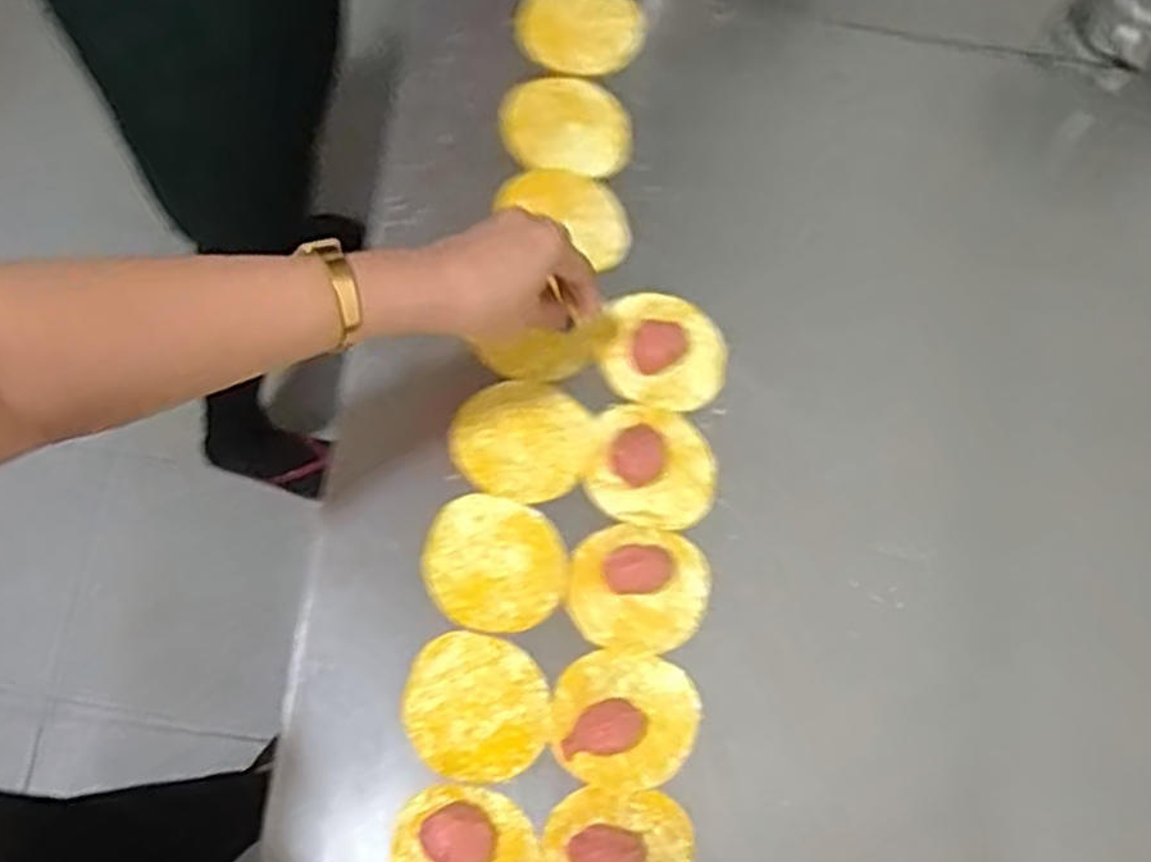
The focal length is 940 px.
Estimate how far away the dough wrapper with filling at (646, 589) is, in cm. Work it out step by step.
Edge pixels: (565, 591), (710, 591)
Real size ≈ 8.8 cm
Apparent size = 710 - 565 = 145 px
Distance from the camera = focal length * real size / apparent size = 940 * 8.8 / 145 = 57.0 cm
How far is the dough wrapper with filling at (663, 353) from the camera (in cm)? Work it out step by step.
Edge pixels: (598, 353), (727, 352)
Real size ≈ 8.6 cm
Apparent size = sqrt((727 - 598)^2 + (353 - 352)^2) = 129 px
Distance from the camera = focal length * real size / apparent size = 940 * 8.6 / 129 = 62.7 cm
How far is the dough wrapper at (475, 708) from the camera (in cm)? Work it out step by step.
Edge pixels: (475, 634), (476, 785)
Real size ≈ 8.8 cm
Apparent size = sqrt((476 - 475)^2 + (785 - 634)^2) = 151 px
Distance from the camera = focal length * real size / apparent size = 940 * 8.8 / 151 = 54.8 cm
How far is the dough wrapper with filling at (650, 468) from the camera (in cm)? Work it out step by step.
Edge pixels: (584, 474), (717, 474)
Real size ≈ 8.4 cm
Apparent size = 717 - 584 = 133 px
Distance from the camera = focal length * real size / apparent size = 940 * 8.4 / 133 = 59.4 cm
